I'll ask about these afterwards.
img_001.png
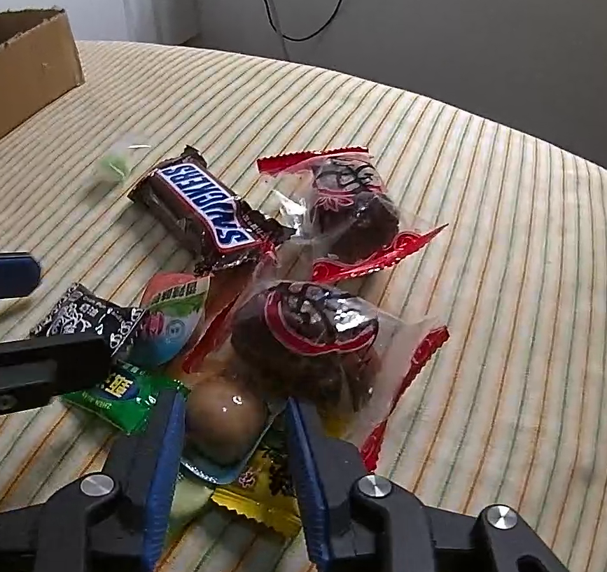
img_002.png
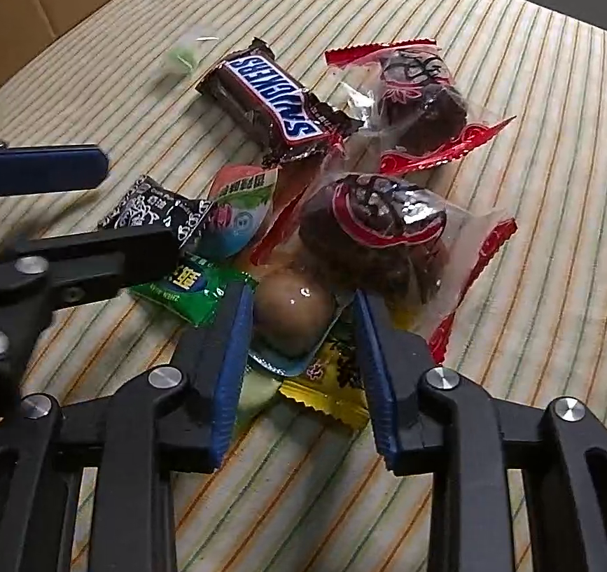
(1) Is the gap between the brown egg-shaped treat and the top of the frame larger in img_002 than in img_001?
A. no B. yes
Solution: A.
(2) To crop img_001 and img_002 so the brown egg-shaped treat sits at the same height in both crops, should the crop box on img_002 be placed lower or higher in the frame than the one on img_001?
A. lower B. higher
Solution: B.
